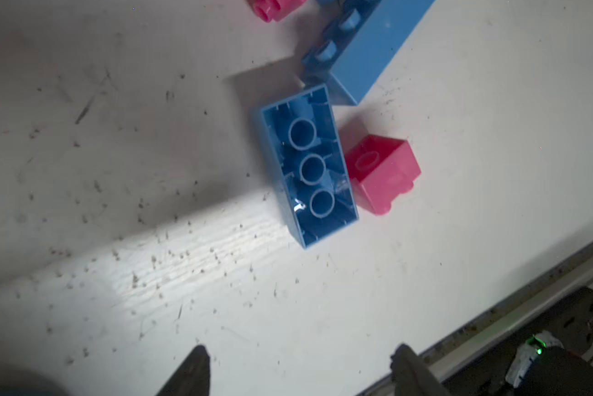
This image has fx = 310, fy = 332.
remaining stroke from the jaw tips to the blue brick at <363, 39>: 7.4 centimeters
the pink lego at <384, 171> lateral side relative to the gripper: Right
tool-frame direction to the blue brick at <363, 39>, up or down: Up
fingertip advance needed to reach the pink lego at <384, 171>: 6.7 centimeters
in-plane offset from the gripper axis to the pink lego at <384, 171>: Right: 4.0 centimeters; up: 2.9 centimeters
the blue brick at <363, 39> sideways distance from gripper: Right: 2.6 centimeters
